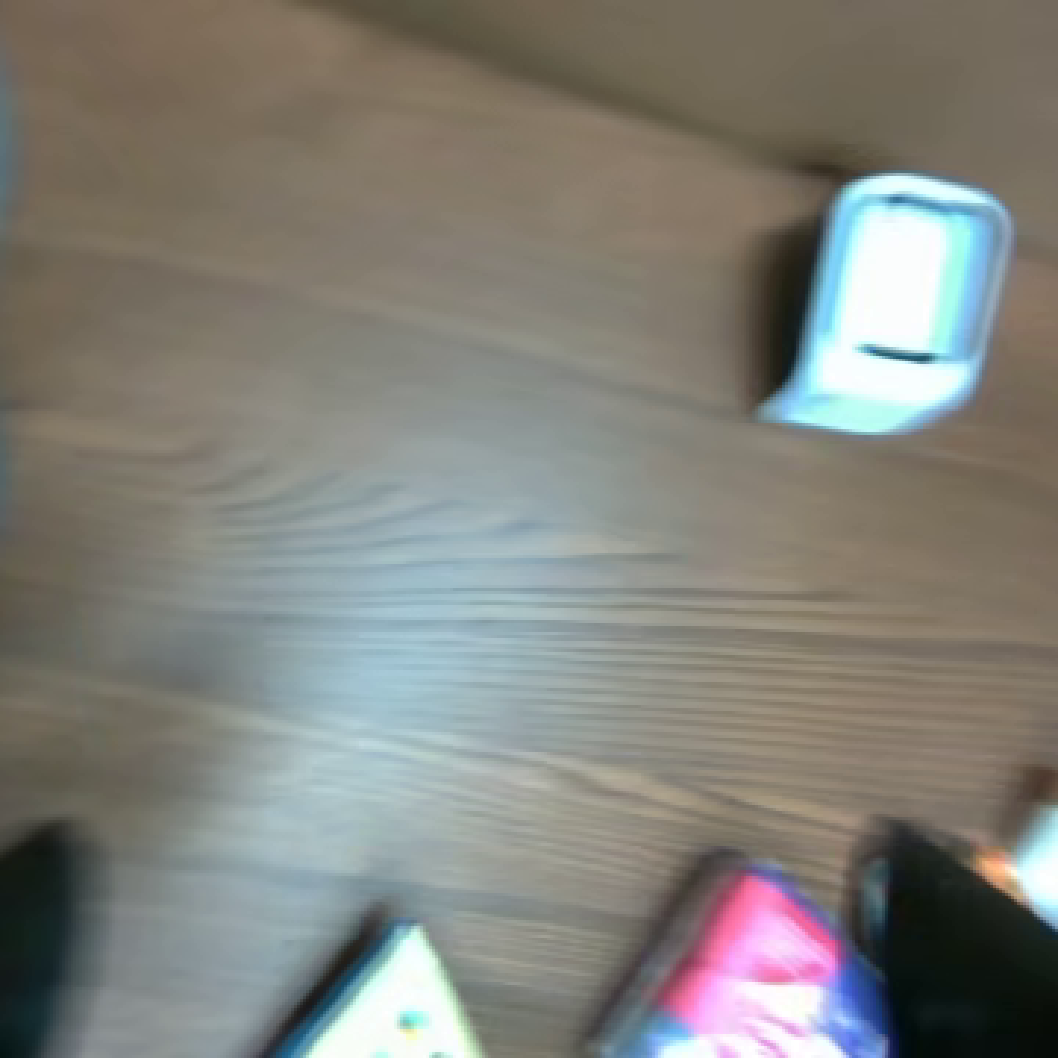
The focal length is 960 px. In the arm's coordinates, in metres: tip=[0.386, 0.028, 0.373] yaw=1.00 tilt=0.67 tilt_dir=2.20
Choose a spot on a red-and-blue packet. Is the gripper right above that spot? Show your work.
Red-and-blue packet: pixel (750, 985)
Where the gripper would land: (232, 727)
Offset right in the picture ≈ 0.240 m
Offset up in the picture ≈ -0.120 m
Picture right, in the arm's axes = (cos(yaw), sin(yaw)) = (cos(1.00), sin(1.00)) = (0.540, 0.841)
Picture up, in the arm's axes = (-sin(yaw), cos(yaw)) = (-0.841, 0.540)
Move = offset right · picture right + offset up · picture up = 0.240 · (0.540, 0.841) + (-0.120) · (-0.841, 0.540) = (0.231, 0.137) m
Goal = tip + move = (0.386, 0.028) + (0.231, 0.137) = (0.617, 0.165) m
Length of the move = √(0.231² + 0.137²) = 0.269 m
Lined up (within 0.02 m)? 0.269 ≥ 0.02, so no
